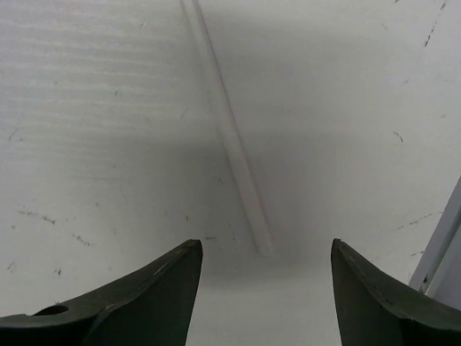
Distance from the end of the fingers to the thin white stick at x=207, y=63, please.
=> About 8.2 centimeters
